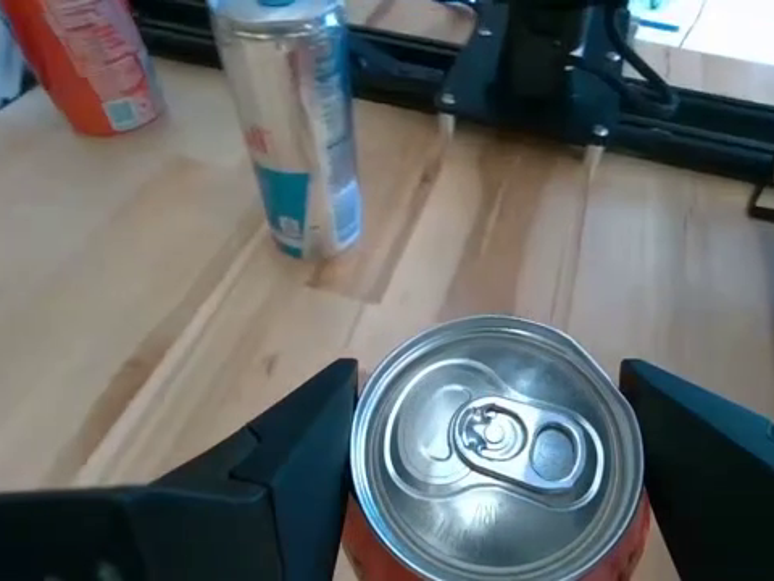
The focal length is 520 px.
If someone said the red can at (499, 446) is nearer the camera than the slim blue-and-silver can at (279, 37), would they be right or wrong?
Answer:
right
Someone behind the camera is looking at the slim blue-and-silver can at (279, 37). Which way should they turn their head to see the red can at (499, 446), right or left?
Answer:
right
Seen by the camera, which item is not farther right, the slim blue-and-silver can at (279, 37) or the orange can at (76, 34)?
Answer:
the orange can
Moving straight from the camera at a steady speed, which of the red can at (499, 446) or the orange can at (76, 34) would be reached later?
Answer:
the orange can
In a camera coordinate system whose z axis points into the scene, would the slim blue-and-silver can at (279, 37) sit at a higher z than the orange can at (76, 34)?
Answer:
no
Interpolating halfway from the orange can at (76, 34) toward the red can at (499, 446), is the new point to the left or right of where you started?
Answer:
right
